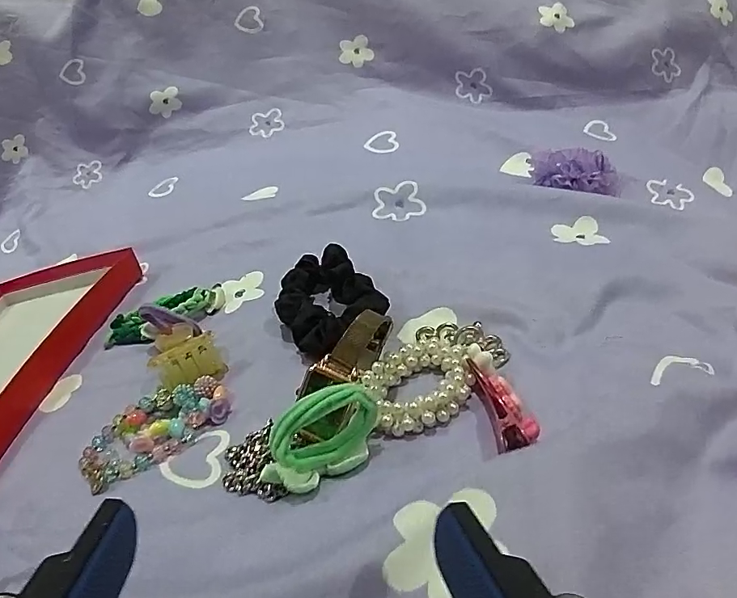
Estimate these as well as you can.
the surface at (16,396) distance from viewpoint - 25.5 centimeters.
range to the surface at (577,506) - 14.8 centimeters.
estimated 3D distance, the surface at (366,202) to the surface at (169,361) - 21.6 centimeters.
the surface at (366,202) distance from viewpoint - 40.5 centimeters.
